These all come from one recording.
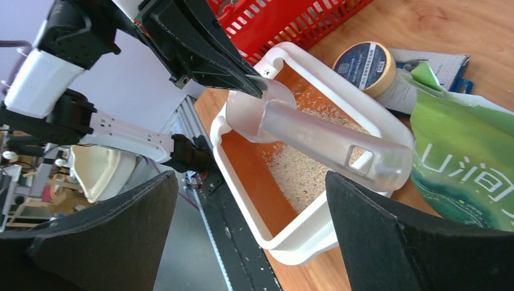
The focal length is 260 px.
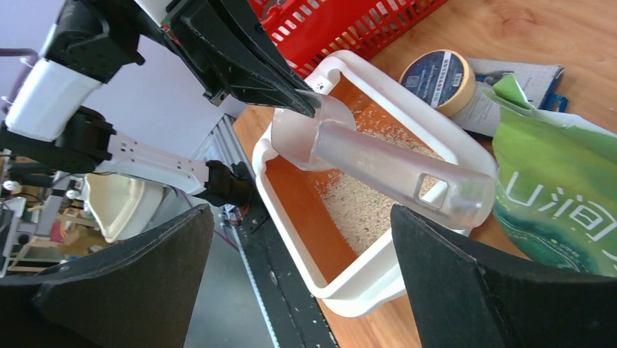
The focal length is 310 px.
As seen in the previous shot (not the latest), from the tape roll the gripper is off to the left.
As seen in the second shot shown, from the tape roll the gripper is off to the left.
